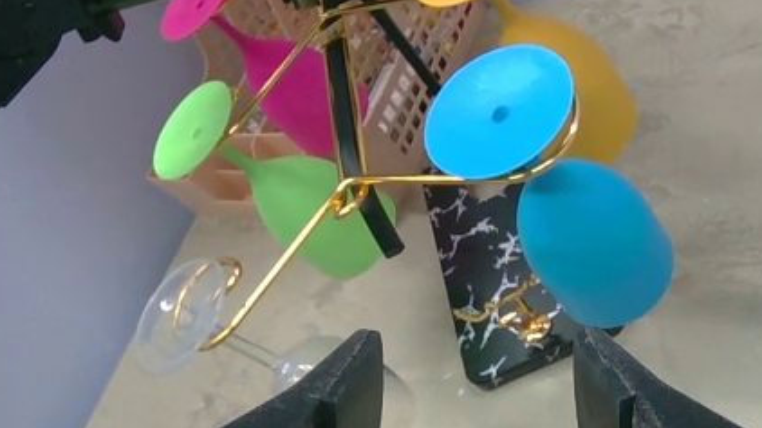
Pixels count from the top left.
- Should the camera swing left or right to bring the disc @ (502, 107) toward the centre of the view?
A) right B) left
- A)
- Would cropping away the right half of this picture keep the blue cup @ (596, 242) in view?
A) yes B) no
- B)
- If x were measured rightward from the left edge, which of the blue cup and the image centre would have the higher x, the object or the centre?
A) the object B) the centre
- A)
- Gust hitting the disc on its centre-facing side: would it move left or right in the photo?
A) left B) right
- B)
